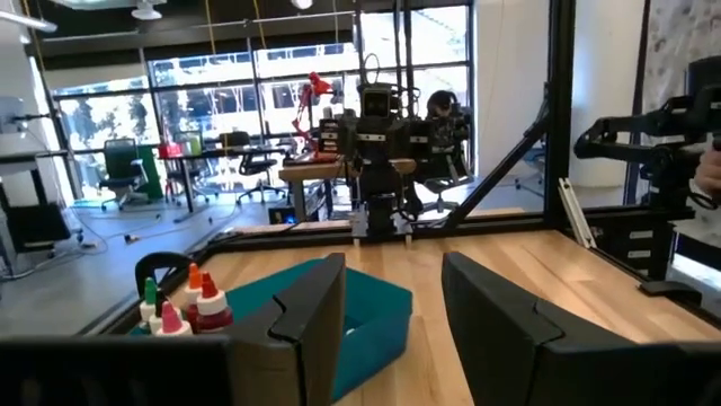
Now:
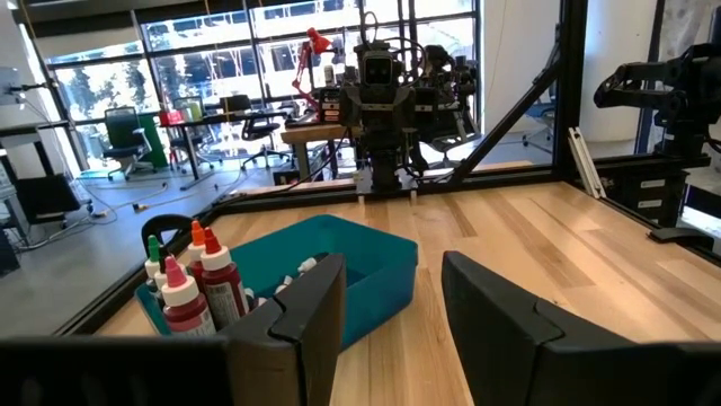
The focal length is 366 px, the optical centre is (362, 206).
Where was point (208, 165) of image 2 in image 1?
[204, 198]
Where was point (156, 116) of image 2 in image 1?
[155, 148]
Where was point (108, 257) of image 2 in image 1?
[94, 290]
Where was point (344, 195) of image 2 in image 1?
[339, 237]
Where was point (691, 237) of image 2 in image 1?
[679, 291]
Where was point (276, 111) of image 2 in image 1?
[274, 147]
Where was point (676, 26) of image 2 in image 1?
[657, 83]
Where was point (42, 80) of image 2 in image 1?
[46, 111]
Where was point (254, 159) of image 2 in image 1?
[249, 194]
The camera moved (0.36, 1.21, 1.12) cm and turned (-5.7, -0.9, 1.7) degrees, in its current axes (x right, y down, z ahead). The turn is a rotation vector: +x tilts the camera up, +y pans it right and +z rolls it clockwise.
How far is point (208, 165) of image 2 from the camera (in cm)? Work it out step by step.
Same point in image 1: (204, 198)
Lens distortion: small
With the camera's turn undone = (204, 198) rotated by (5.7, 0.9, -1.7) degrees = (209, 166)
Shift in x = 209 - 208 = 1 px, too small to triangulate
Depth ≈ 447.6 cm
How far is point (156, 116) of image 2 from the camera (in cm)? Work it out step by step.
Same point in image 1: (155, 148)
Lens distortion: small
With the camera's turn undone = (155, 148) rotated by (5.7, 0.9, -1.7) degrees = (156, 117)
Shift in y = 117 - 116 = 1 px, too small to triangulate
Depth ≈ 431.4 cm
